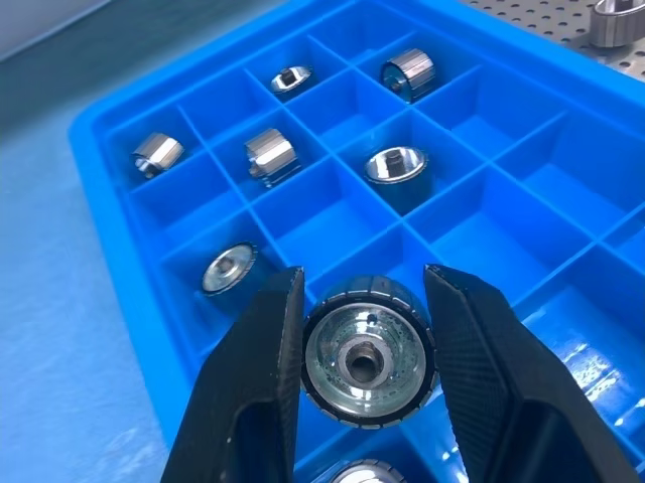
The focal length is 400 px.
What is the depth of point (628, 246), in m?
0.164
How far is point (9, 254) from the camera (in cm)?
27.1
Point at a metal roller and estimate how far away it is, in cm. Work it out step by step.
Position in the image: (159, 151)
Edge pixels: (140, 171), (172, 139)
Span in pixels = √((172 - 140)² + (171 - 139)²) = 45 px
Real span ≈ 2.8 cm
Depth = focal length · real span / span in pixels = 400 · 2.8 / 45 = 24.9 cm
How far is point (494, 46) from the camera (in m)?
0.206
